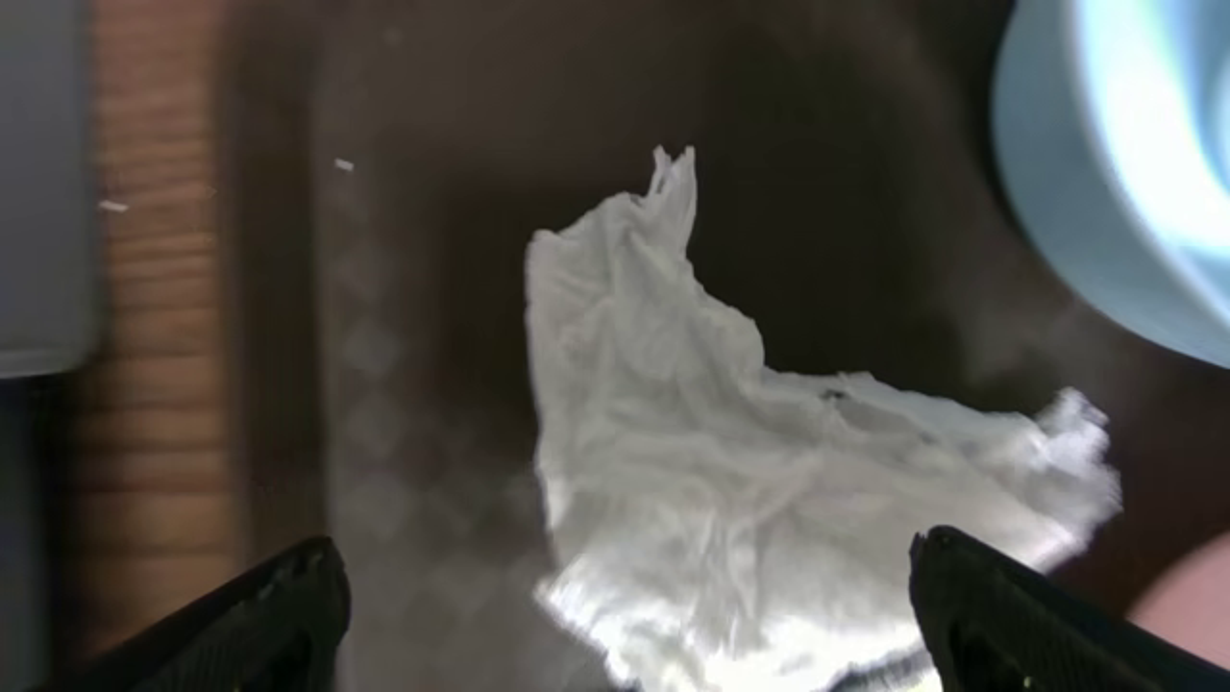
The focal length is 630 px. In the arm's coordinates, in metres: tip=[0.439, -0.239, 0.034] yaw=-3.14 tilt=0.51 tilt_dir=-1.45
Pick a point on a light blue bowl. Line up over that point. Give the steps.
Light blue bowl: at (1090, 175)
Spot straight below the gripper: (622, 531)
Offset right in the image ≈ 0.069 m
Offset up in the image ≈ 0.059 m
Image right, in the arm's axes = (cos(yaw), sin(yaw)) = (cos(-3.14), sin(-3.14)) = (-1.000, -0.002)
Image up, in the arm's axes = (-sin(yaw), cos(yaw)) = (0.002, -1.000)
Move = offset right × image right + offset up × image up = 0.069 × (-1.000, -0.002) + 0.059 × (0.002, -1.000) = (-0.069, -0.059) m
Goal = tip + move = (0.439, -0.239) + (-0.069, -0.059) = (0.370, -0.298) m
Distance to move = √((-0.069)² + (-0.059)²) = 0.091 m
Lined up before the move (within 0.02 m)? 0.091 ≥ 0.02, so no
